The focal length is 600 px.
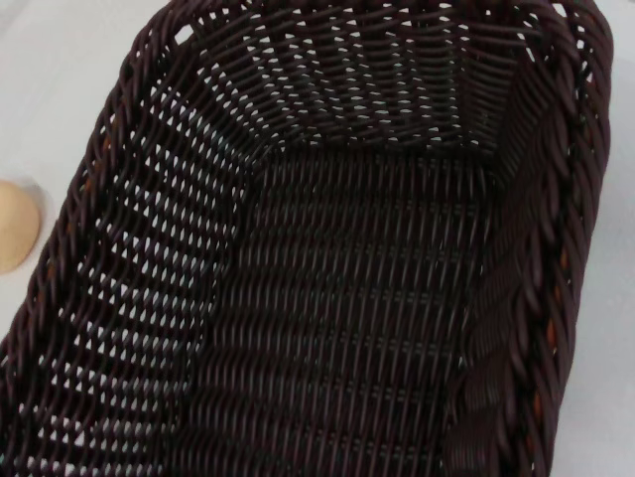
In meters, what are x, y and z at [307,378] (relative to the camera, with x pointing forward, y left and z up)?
(0.310, 0.009, -0.071)

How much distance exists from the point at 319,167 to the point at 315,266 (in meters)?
0.061

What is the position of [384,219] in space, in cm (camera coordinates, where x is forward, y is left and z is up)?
(32.7, -3.3, 1.1)

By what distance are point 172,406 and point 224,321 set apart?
2.07 inches

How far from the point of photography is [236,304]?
0.340 m

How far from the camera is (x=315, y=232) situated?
1.112 feet

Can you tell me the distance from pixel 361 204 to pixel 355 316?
0.211ft

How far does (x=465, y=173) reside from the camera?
31.9 centimetres

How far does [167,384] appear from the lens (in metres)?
0.325

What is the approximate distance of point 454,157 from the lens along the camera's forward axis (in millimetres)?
323

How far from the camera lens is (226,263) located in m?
0.349

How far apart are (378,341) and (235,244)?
0.343 ft

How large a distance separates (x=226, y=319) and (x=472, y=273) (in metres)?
0.138

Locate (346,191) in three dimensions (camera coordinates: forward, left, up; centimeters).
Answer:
(34.1, -1.3, 2.8)

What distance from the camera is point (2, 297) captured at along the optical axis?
414 mm

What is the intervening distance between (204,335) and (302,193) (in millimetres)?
98

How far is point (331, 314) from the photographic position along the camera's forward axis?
317 millimetres

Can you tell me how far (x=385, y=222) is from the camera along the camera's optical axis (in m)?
0.326
